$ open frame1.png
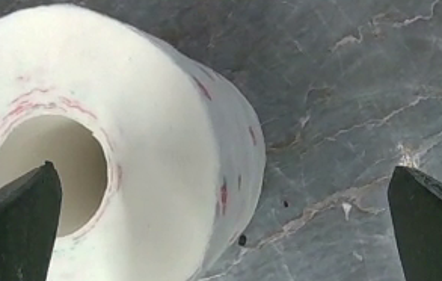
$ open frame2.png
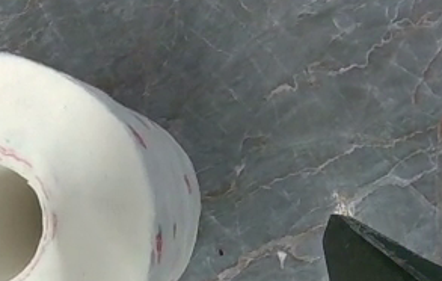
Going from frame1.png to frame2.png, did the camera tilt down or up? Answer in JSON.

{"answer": "up"}

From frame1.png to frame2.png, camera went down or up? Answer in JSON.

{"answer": "up"}

